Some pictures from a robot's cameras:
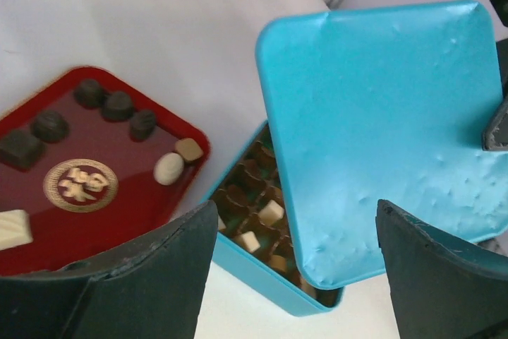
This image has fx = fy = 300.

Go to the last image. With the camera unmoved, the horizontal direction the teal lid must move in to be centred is left.
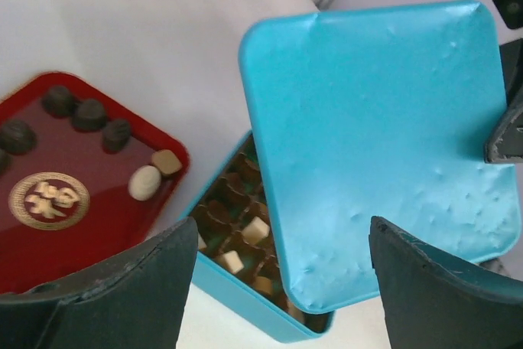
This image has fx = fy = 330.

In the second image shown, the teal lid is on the right.
